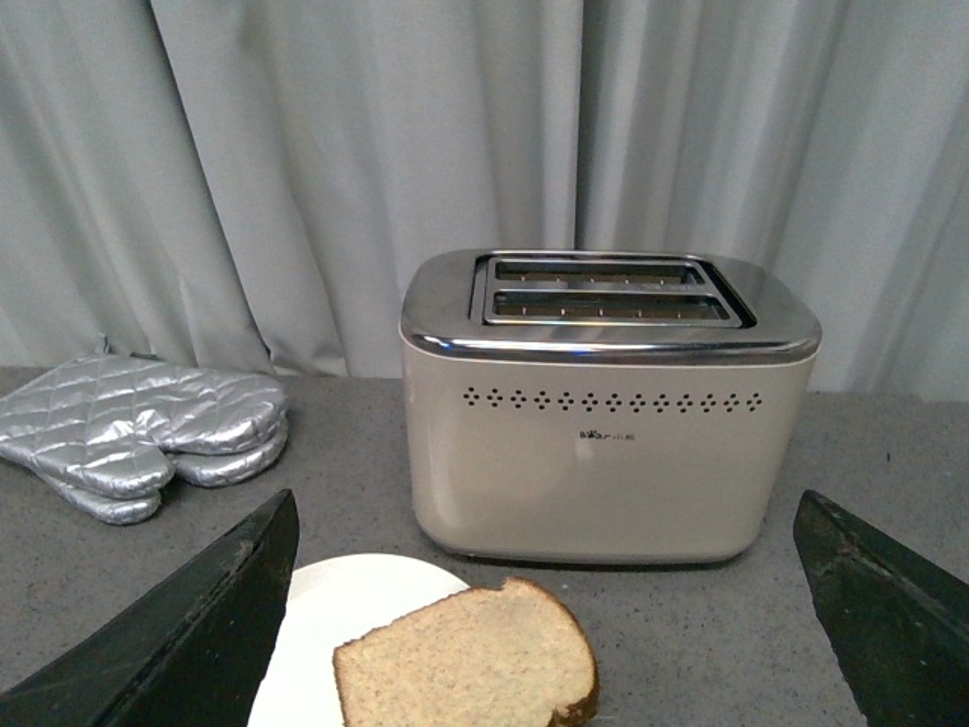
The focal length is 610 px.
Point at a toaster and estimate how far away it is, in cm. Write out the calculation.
Location: (603, 400)
Edge pixels: (405, 402), (796, 412)
Size in pixels = sqrt((796 - 405)^2 + (412 - 402)^2) = 391 px
Real size ≈ 23.4 cm
Distance from the camera = focal length * real size / size in pixels = 610 * 23.4 / 391 = 36.5 cm
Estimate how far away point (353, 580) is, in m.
0.41
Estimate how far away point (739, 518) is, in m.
0.40
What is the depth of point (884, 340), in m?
0.62
